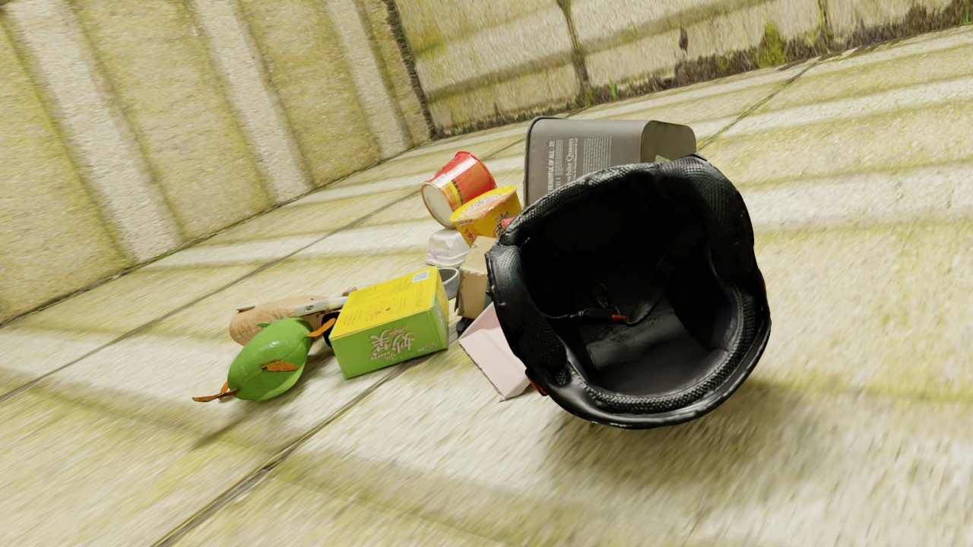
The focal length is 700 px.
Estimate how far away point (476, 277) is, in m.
1.04
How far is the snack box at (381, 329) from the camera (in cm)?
106.7
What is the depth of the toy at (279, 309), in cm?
121.5
